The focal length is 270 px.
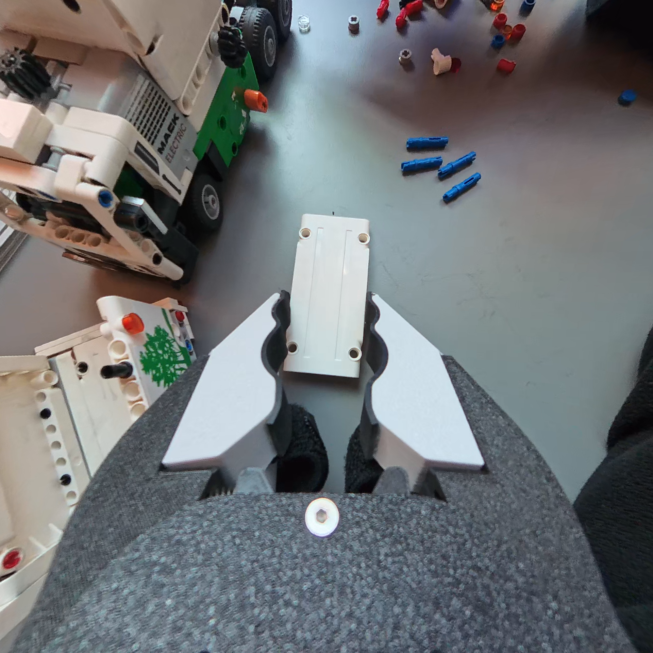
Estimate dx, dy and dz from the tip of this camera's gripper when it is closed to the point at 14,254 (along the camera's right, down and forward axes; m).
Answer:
(-0.191, -0.030, 0.015)

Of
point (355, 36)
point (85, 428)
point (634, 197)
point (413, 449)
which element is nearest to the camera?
point (413, 449)

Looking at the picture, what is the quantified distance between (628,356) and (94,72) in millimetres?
264

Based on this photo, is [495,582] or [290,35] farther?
[290,35]

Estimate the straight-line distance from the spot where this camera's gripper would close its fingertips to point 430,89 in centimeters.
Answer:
15.5

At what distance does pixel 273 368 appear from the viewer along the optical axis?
4.03 inches

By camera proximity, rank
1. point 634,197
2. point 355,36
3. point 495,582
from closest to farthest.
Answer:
point 495,582
point 634,197
point 355,36

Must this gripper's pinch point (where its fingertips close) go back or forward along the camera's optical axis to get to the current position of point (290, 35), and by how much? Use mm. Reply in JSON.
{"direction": "forward", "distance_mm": 36}

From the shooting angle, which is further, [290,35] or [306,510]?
[290,35]

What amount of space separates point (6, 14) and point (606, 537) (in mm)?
310

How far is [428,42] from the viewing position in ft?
0.60

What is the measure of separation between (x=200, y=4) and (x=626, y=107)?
0.788 ft

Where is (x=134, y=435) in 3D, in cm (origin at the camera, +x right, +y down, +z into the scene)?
(-4.7, 2.7, 6.8)

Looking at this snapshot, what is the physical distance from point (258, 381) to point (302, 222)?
105mm

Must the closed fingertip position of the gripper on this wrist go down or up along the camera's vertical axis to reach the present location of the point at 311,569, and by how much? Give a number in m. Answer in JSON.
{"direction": "down", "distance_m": 0.053}

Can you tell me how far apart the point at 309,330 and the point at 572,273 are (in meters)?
0.15

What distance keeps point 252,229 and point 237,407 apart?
0.12m

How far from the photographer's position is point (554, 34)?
0.586 ft

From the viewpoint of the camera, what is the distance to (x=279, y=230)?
16.4 cm

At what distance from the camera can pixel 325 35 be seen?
7.36 inches

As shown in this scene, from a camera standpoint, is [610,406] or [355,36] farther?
[355,36]

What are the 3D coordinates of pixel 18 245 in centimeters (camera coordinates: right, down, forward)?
(-18.9, -5.0, 16.9)

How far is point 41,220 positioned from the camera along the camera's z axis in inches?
4.98

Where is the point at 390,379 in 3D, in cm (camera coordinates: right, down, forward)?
(2.0, 1.6, 8.5)

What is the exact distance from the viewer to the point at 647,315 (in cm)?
14.6

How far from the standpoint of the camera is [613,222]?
0.15m

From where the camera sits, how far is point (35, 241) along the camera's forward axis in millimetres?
169
